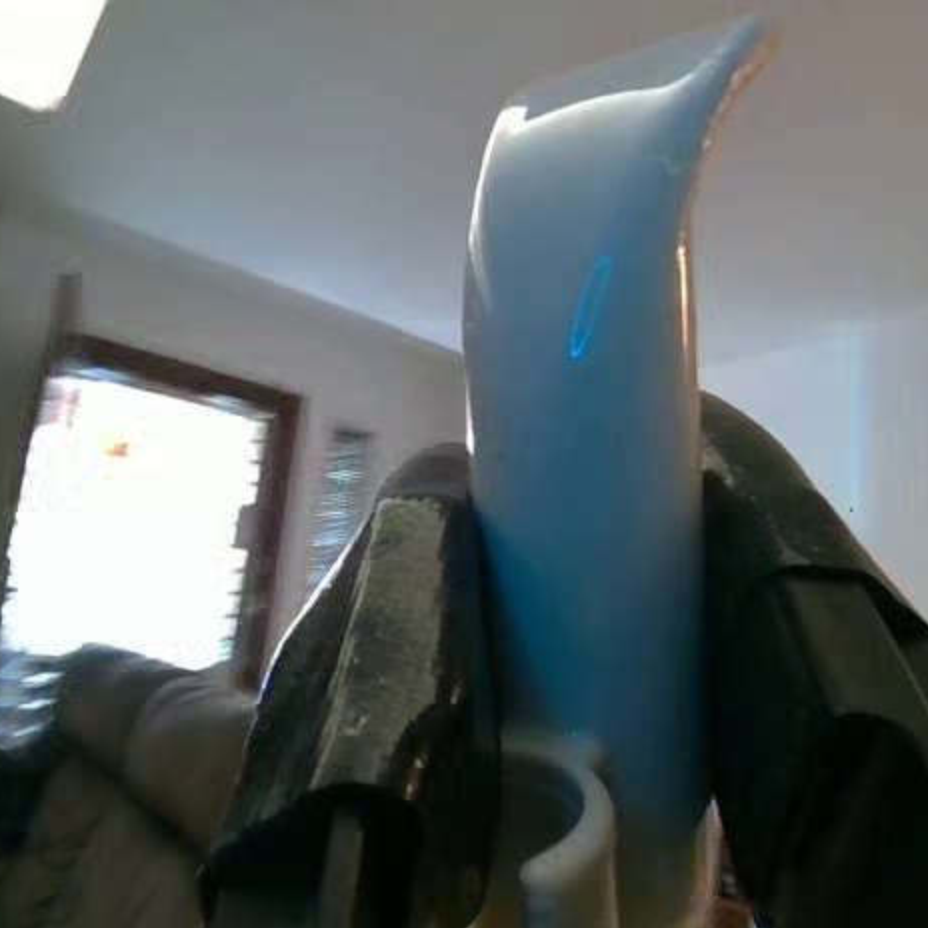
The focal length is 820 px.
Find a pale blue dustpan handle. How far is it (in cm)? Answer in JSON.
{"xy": [597, 401], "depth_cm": 6.4}
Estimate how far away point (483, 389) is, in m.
0.07
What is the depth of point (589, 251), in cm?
6.5
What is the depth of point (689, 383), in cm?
6.7
